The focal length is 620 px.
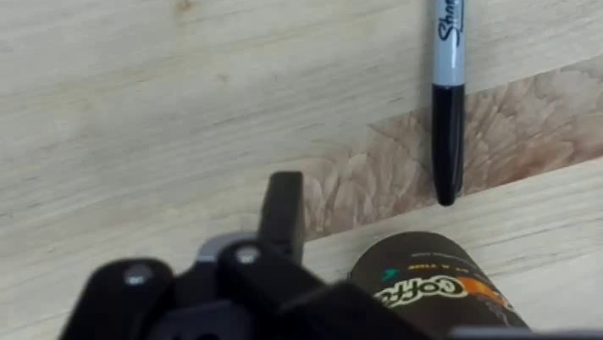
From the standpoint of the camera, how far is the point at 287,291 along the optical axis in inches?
4.13

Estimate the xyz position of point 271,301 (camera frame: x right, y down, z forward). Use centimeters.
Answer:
(-0.5, 2.1, 10.2)

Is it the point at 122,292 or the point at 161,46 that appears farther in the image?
the point at 161,46

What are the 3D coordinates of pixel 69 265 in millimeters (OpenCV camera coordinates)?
(-97, 40, 274)

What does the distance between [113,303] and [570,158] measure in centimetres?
21.0

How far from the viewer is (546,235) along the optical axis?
26.5 centimetres

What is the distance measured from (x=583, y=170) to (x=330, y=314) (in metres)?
0.20

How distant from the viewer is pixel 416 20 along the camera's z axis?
238 millimetres

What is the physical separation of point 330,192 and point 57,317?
13.0cm

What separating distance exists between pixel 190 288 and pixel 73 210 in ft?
0.55

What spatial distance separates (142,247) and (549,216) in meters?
0.17

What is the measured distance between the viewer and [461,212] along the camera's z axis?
0.864ft

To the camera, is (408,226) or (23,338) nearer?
(408,226)

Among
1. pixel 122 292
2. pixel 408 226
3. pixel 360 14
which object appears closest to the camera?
pixel 122 292

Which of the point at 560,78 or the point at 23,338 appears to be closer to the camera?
the point at 560,78

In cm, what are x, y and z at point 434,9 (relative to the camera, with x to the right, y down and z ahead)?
(5.2, -6.3, 23.6)

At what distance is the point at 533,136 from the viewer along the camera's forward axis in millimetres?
252

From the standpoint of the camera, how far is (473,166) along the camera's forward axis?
10.11 inches

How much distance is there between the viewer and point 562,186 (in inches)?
10.17

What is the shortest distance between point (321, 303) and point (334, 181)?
6.54 inches

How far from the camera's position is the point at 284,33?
9.51 inches

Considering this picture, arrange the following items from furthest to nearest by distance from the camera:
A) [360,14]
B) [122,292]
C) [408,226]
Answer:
[408,226], [360,14], [122,292]

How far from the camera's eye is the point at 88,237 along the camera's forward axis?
10.65 inches
